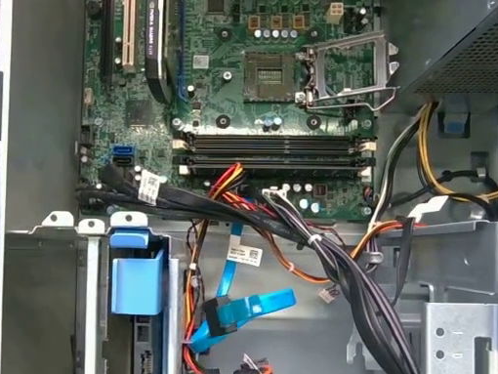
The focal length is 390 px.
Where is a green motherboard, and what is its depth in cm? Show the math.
Location: (237, 73)
Opposite edges: (83, 100), (370, 111)
Span in the image = √((370 − 83)² + (111 − 100)²) = 287 px
Actual span ≈ 23.9 cm
Depth = focal length × actual span ÷ span in the image = 390 × 23.9 ÷ 287 = 32.5 cm
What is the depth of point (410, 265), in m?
0.25
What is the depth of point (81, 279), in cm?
33.7
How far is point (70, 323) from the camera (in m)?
0.32
